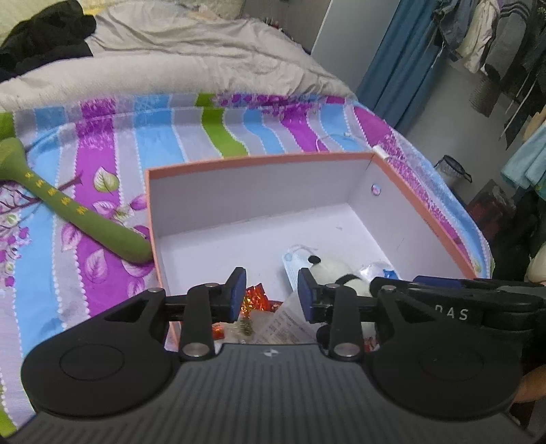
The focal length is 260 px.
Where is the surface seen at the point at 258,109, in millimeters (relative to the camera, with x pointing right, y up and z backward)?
(-32, 236, -541)

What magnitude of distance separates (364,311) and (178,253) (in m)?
0.268

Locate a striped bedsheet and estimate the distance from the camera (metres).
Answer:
[102,143], 0.374 metres

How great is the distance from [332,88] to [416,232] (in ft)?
1.964

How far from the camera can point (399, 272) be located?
1.199 ft

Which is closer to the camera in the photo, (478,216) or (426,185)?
(426,185)

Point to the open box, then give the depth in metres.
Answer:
[259,160], 0.290 metres

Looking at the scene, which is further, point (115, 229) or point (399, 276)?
point (399, 276)

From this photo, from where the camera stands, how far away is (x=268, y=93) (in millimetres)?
592

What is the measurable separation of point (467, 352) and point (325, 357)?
0.040m

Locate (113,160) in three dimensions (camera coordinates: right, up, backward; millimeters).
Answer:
(-267, 92, -361)

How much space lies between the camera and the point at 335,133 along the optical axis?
0.610 meters

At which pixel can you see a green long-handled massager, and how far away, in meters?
(73,208), 0.271 meters

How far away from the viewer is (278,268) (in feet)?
1.090

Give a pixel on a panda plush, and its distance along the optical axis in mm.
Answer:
(332, 272), 251 mm

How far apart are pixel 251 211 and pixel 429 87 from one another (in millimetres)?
2133

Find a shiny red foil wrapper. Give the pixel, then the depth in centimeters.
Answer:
(254, 298), 26.7 centimeters

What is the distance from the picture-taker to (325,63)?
1.667m

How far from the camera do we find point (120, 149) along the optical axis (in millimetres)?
380

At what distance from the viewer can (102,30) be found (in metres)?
0.549

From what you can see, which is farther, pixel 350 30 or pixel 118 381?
pixel 350 30

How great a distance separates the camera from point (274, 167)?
310 millimetres
